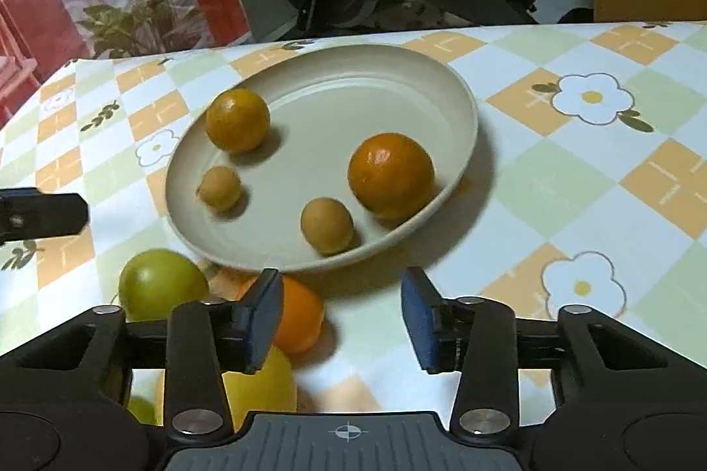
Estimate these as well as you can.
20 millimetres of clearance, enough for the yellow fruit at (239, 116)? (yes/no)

No.

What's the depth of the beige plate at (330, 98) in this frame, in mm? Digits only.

344

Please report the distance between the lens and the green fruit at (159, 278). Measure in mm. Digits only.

218

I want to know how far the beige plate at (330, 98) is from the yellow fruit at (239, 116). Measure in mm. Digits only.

70

